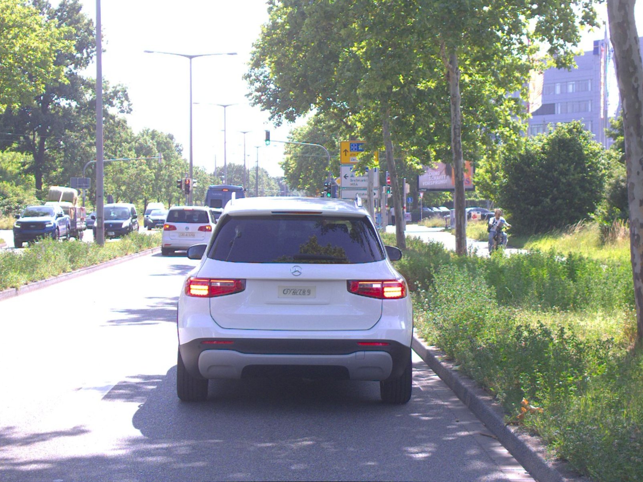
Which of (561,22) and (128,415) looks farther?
(561,22)

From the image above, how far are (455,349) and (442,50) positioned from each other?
1579 cm

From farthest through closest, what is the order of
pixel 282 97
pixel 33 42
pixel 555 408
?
pixel 282 97, pixel 33 42, pixel 555 408

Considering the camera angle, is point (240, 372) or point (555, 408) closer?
point (555, 408)

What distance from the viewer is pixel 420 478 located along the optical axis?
26.2 ft

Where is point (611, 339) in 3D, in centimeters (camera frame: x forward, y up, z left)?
(1413, -100, -297)

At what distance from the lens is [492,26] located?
25.0 meters

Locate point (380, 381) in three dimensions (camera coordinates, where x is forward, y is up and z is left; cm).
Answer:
(1003, -102, -43)

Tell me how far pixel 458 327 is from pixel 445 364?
4.32ft

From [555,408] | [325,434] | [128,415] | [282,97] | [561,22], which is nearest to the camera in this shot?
[555,408]

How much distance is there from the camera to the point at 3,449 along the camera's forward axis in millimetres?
8644

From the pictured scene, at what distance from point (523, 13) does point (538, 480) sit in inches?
820

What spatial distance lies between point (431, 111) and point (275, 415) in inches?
1218

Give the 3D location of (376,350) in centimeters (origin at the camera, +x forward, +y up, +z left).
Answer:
(996, -79, -39)

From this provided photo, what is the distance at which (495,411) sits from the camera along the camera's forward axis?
9981mm

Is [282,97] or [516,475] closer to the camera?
[516,475]

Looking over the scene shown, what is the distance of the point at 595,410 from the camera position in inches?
350

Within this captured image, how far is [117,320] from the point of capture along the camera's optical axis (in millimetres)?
18669

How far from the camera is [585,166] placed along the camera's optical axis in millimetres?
58515

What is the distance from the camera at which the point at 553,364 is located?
996cm

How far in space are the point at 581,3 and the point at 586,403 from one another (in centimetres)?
1816

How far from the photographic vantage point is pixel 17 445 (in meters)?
8.75

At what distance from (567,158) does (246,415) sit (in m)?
50.1
